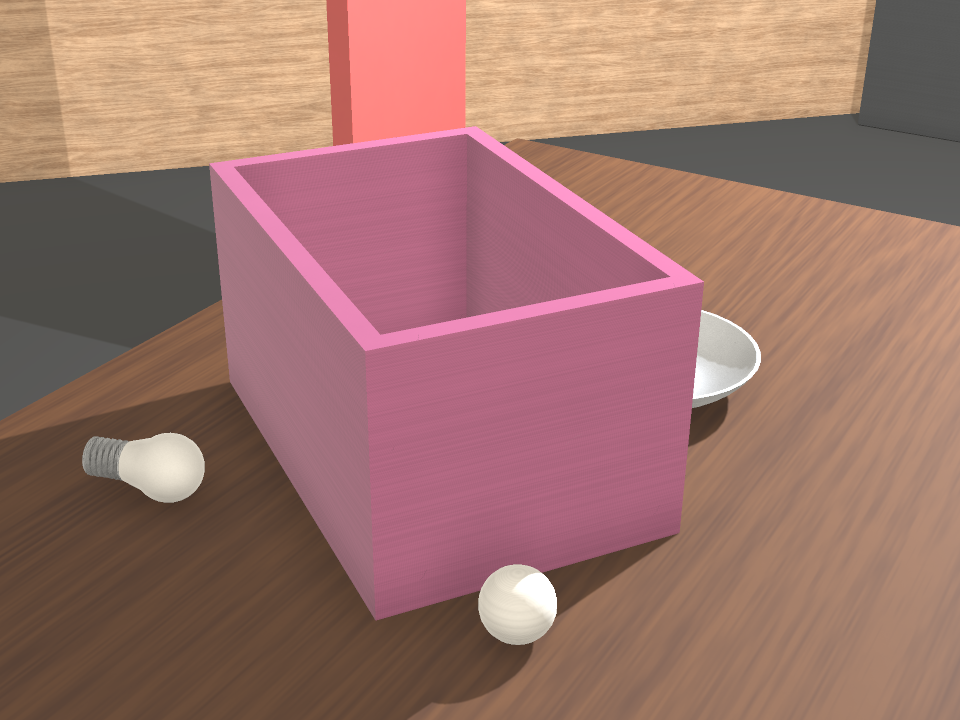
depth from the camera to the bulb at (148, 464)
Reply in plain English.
Around 31.5 in.
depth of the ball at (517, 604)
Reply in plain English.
Around 26.9 in.
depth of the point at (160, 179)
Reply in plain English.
Around 132.7 in.
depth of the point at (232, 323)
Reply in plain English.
Around 36.1 in.
